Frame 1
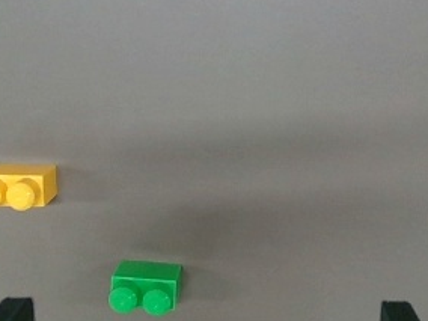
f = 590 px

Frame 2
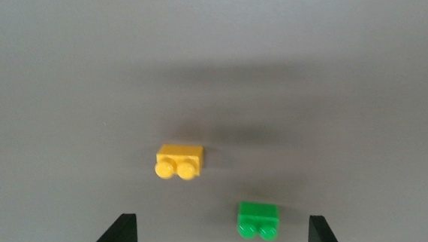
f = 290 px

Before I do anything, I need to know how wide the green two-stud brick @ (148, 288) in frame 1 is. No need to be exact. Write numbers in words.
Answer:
Six centimetres.
